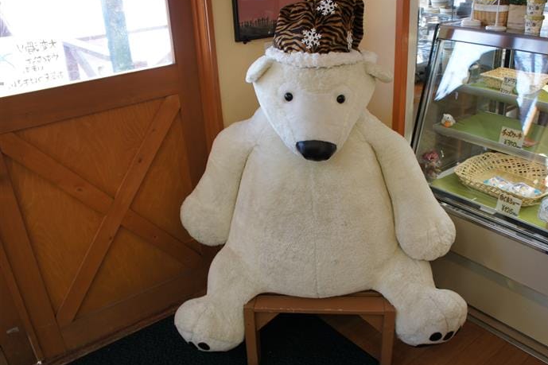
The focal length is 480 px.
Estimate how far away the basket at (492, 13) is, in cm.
209.0
